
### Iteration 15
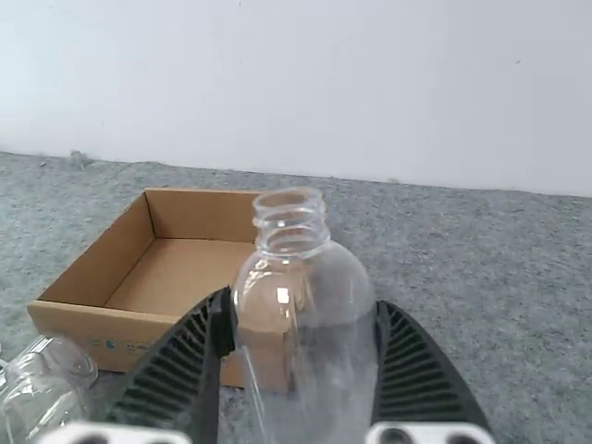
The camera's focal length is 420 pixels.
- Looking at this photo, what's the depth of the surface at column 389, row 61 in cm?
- Approximately 38.3 centimetres
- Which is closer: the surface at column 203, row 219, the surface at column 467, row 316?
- The surface at column 467, row 316
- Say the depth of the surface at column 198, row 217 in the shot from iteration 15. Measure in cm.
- Approximately 35.8 centimetres
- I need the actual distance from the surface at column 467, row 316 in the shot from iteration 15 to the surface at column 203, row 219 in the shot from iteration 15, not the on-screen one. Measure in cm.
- Approximately 22.1 centimetres

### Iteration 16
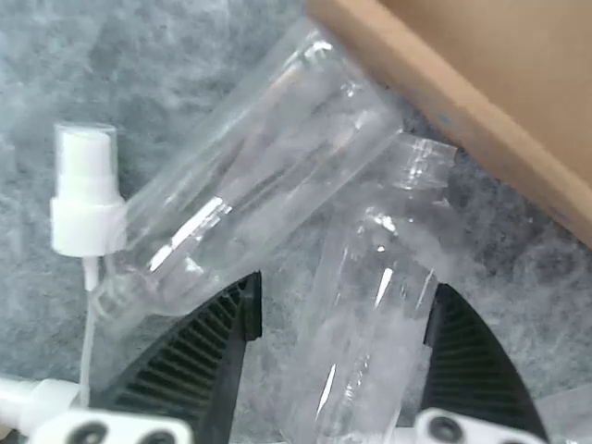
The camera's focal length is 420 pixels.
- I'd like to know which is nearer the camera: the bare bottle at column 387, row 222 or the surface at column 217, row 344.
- The surface at column 217, row 344
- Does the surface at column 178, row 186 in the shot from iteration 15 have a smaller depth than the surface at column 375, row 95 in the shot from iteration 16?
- Nope

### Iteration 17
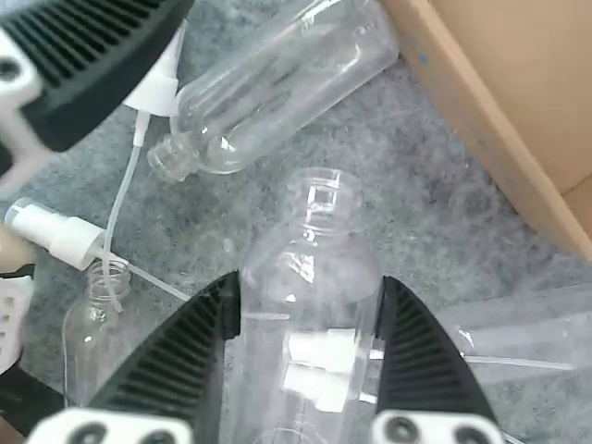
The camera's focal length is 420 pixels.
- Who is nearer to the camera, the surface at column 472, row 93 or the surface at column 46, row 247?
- The surface at column 472, row 93
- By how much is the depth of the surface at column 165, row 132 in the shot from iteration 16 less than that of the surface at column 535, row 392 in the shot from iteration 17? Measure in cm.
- 10.7 centimetres
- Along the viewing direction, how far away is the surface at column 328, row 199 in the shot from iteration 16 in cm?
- Approximately 15.1 centimetres
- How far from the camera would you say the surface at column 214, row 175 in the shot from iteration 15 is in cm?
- Approximately 48.7 centimetres
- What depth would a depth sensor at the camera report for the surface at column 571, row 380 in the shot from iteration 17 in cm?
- Approximately 25.2 centimetres
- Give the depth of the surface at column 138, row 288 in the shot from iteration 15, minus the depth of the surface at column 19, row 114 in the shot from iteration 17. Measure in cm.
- 22.8 centimetres
